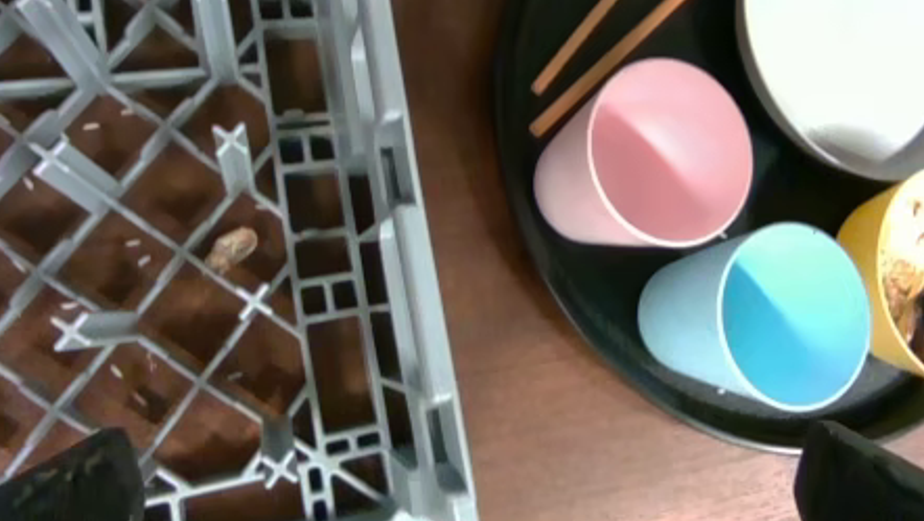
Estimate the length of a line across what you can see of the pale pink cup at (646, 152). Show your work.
Physical span ≈ 8.9 cm
Edge pixels: (544, 152), (751, 152)
Span in pixels = 751 - 544 = 207 px
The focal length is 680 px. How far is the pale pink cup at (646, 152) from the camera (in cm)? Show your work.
Depth = focal length * physical span / span in pixels = 680 * 8.9 / 207 = 29.2 cm
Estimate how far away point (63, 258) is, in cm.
27.8
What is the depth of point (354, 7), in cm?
26.5
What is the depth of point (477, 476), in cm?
32.3
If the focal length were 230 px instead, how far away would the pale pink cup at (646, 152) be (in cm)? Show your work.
Depth = focal length * physical span / span in pixels = 230 * 8.9 / 207 = 9.9 cm
